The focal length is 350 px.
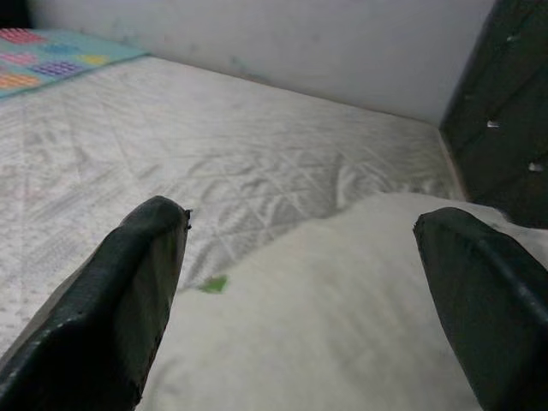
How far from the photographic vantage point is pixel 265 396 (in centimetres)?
26.7

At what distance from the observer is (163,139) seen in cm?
87.8

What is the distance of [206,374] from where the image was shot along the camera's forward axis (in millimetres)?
288

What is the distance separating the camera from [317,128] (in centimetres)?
108.3

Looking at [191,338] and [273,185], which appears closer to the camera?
[191,338]

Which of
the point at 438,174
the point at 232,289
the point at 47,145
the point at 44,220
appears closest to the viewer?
the point at 232,289

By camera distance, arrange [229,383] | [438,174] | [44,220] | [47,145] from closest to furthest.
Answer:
[229,383] → [44,220] → [47,145] → [438,174]

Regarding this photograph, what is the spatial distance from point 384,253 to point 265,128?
709 millimetres

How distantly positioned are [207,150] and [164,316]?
80.8 centimetres

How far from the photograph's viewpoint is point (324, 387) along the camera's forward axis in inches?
10.64

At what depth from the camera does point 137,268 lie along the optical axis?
65 mm

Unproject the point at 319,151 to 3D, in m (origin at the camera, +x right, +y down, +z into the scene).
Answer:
(0.124, -0.137, 0.954)

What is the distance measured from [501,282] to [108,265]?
7.4cm

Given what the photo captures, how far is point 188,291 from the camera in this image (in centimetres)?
39.6

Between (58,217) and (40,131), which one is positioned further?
(40,131)

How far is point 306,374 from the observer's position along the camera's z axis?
278 millimetres

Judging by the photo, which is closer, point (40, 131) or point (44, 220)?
point (44, 220)

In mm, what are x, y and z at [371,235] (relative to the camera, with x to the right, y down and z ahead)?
(118, 41, 427)

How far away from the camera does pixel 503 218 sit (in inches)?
20.60

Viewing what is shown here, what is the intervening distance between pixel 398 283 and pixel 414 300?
23 mm

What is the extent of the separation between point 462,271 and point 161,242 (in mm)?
68

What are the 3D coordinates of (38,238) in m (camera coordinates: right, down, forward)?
(-0.368, 0.057, 0.547)

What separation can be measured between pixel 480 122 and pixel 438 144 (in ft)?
0.68
